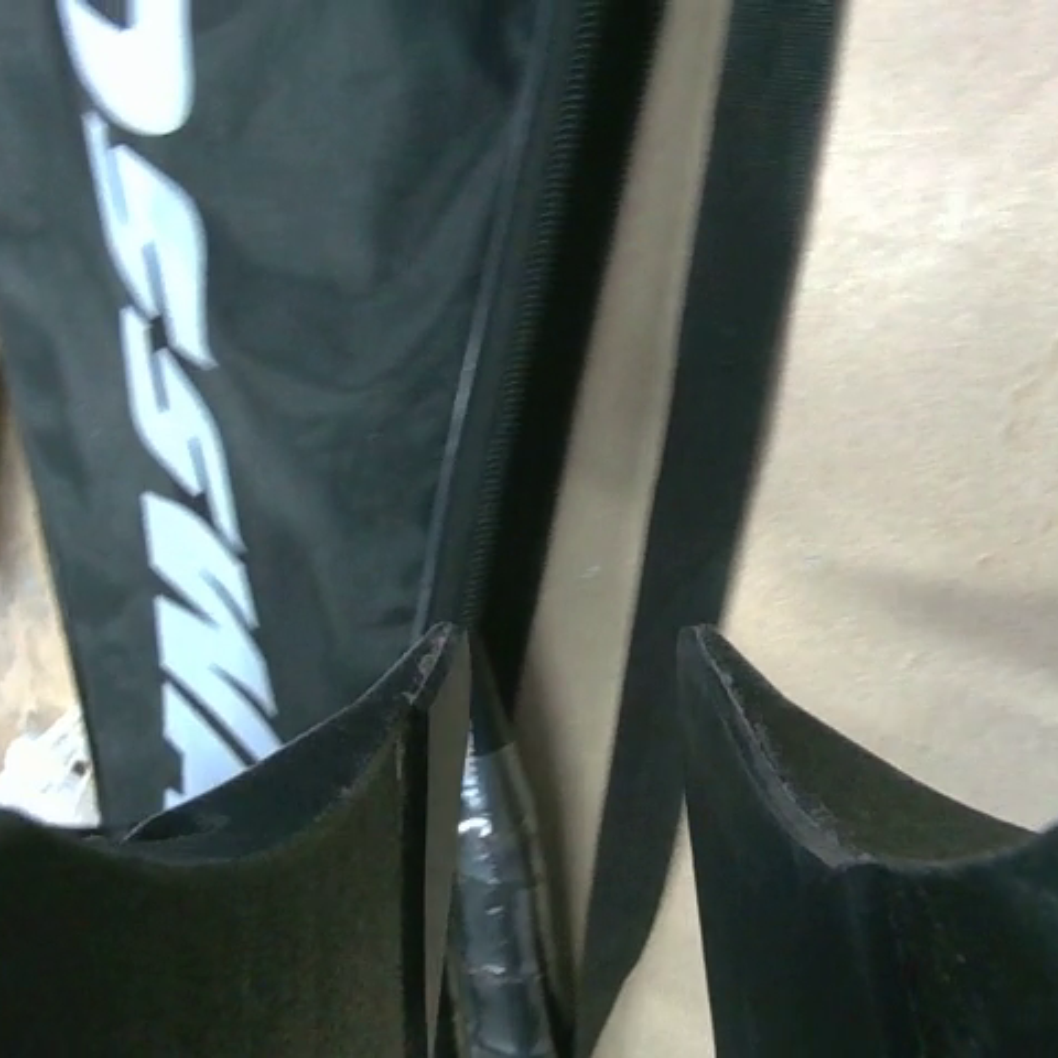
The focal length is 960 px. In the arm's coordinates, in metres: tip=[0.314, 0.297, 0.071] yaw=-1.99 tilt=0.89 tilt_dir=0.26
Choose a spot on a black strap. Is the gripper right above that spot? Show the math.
Black strap: pixel (686, 574)
Where the gripper would land: (760, 560)
Offset right in the picture ≈ -0.018 m
Offset up in the picture ≈ -0.006 m
Picture right, in the arm's axes = (cos(yaw), sin(yaw)) = (cos(-1.99), sin(-1.99)) = (-0.407, -0.913)
Picture up, in the arm's axes = (-sin(yaw), cos(yaw)) = (0.913, -0.407)
Move = offset right · picture right + offset up · picture up = -0.018 · (-0.407, -0.913) + (-0.006) · (0.913, -0.407) = (0.002, 0.019) m
Target = tip + move = (0.314, 0.297) + (0.002, 0.019) = (0.316, 0.316) m
Distance to move = √(0.002² + 0.019²) = 0.019 m
Lined up (within 0.02 m)? 0.019 < 0.02, so yes
